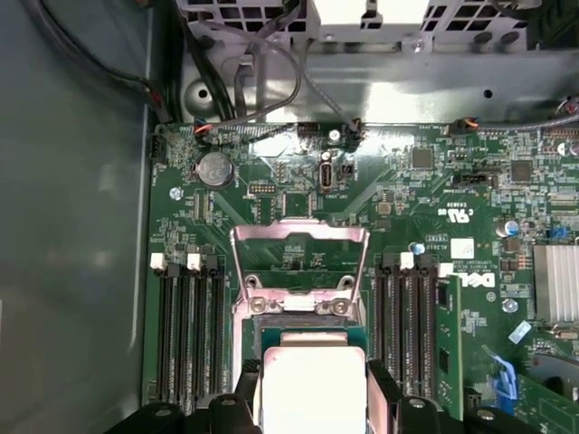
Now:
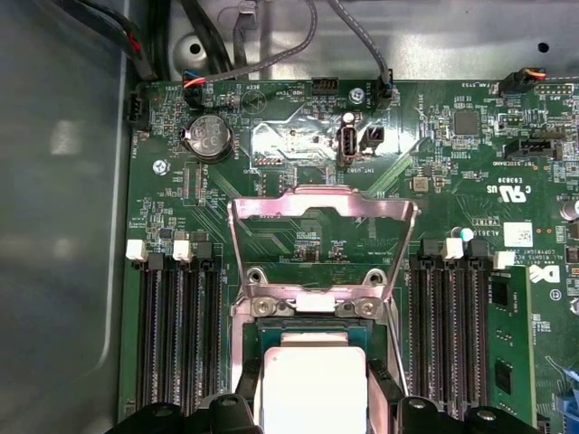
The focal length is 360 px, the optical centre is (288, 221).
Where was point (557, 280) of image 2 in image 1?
[493, 285]
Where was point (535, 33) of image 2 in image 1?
[482, 82]
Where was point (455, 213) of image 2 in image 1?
[412, 231]
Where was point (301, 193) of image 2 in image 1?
[284, 224]
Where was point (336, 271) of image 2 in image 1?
[317, 277]
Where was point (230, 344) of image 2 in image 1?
[231, 335]
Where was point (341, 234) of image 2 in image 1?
[321, 247]
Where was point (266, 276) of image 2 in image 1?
[260, 281]
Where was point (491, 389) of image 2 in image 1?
[437, 371]
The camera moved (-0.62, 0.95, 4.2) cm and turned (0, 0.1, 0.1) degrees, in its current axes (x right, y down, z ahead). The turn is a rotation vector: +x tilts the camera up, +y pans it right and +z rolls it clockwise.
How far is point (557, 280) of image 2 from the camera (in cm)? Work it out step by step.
Same point in image 1: (493, 285)
Lens distortion: small
With the camera's turn undone = (493, 285) rotated by (0, -0.1, -0.1) degrees = (492, 285)
Disparity in x = 492 − 557 = -65 px
Pixels from centre = 492 − 288 = 204 px
Depth = (focal length × move right − pixels from centre × move ahead) ÷ disparity = (360 × (-0.62) − 204 × 4.2) ÷ (-65) = (-223.2 − 856.8) ÷ (-65) = -1080 ÷ (-65) = 16.6 cm
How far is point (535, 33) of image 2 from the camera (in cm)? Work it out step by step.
Same point in image 1: (482, 82)
Lens distortion: small
With the camera's turn undone = (482, 82) rotated by (0, -0.1, -0.1) degrees = (481, 82)
Disparity in x = 481 − 535 = -54 px
Pixels from centre = 481 − 288 = 193 px
Depth = (focal length × move right − pixels from centre × move ahead) ÷ disparity = (360 × (-0.62) − 193 × 4.2) ÷ (-54) = (-223.2 − 810.6) ÷ (-54) = -1033.8 ÷ (-54) = 19.1 cm
